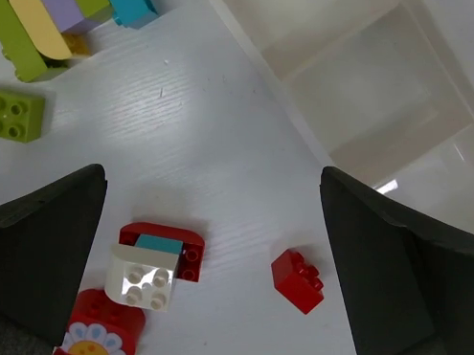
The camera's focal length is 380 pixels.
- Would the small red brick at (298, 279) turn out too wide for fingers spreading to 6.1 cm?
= no
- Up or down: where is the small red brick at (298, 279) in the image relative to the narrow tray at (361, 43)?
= down
